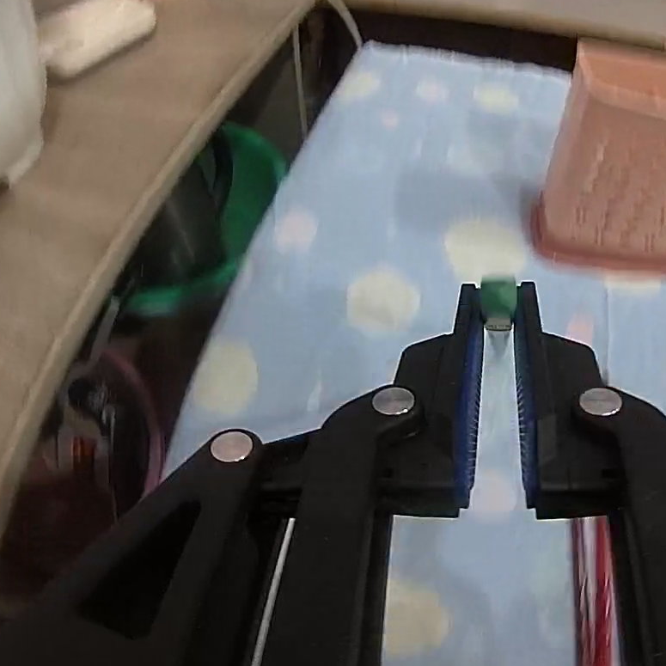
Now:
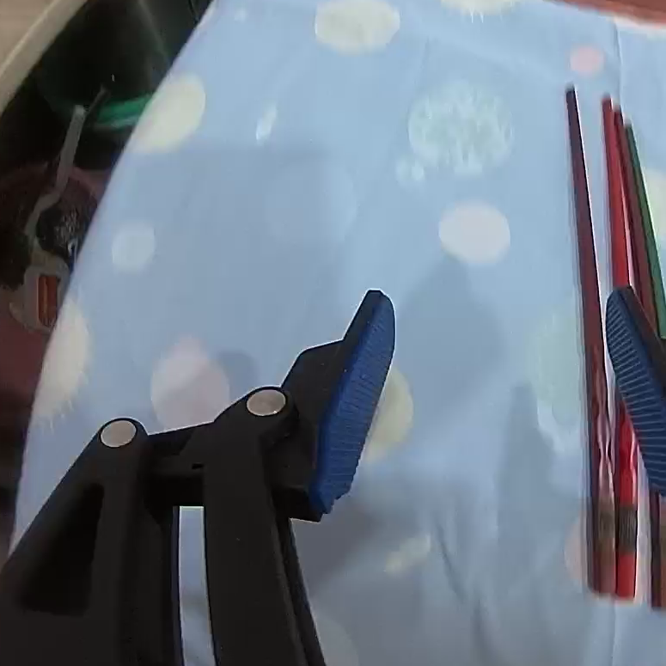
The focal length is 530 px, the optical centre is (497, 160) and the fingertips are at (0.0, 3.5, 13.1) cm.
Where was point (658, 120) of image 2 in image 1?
[639, 381]
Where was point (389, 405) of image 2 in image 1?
[431, 619]
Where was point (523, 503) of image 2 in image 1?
out of view
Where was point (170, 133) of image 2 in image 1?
[230, 399]
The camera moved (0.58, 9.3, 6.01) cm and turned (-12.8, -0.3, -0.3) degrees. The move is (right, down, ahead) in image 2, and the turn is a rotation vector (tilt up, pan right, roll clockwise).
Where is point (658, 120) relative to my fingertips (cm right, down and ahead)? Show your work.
In image 1: (639, 381)
Lens distortion: too large to triangulate
Estimated depth ≈ 27.7 cm
Right of the camera ≈ 8.7 cm
Down from the camera ≈ -2.1 cm
From the fingertips = (right, down, depth) - fingertips = (8.7, -2.1, 27.7) - (0.0, 3.5, 13.1) = (8.7, -5.6, 14.6) cm
Between the fingers? no
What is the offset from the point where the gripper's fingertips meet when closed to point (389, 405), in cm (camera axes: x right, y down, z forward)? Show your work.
In image 1: (431, 619)
Lens distortion: too large to triangulate
Estimated depth ≈ 17.5 cm
Right of the camera ≈ -3.9 cm
Down from the camera ≈ 8.9 cm
From the fingertips = (right, down, depth) - fingertips = (-3.9, 8.9, 17.5) - (0.0, 3.5, 13.1) = (-3.9, 5.4, 4.4) cm
Between the fingers? no
